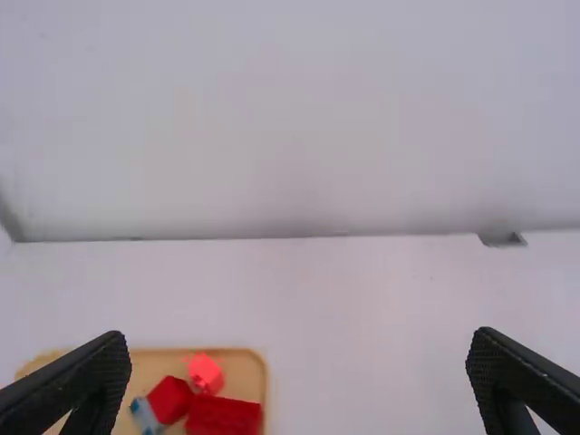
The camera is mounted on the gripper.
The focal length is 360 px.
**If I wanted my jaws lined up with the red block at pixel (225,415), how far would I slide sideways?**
Left 7 cm

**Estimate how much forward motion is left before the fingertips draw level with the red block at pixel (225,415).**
14 cm

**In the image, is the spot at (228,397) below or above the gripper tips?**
Below

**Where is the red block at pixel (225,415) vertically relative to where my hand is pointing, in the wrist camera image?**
Down 23 cm

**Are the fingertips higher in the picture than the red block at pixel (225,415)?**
Yes

